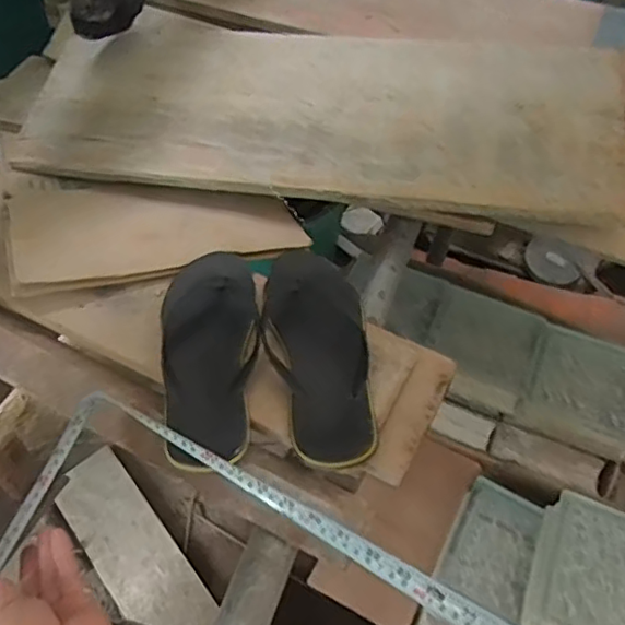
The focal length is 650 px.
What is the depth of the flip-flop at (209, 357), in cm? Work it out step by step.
Edges: (229, 253), (229, 463)
Actual span ≈ 21.5 cm
Span in pixels = 463 − 253 = 210 px
Distance = focal length × actual span ÷ span in pixels = 650 × 21.5 ÷ 210 = 66.5 cm
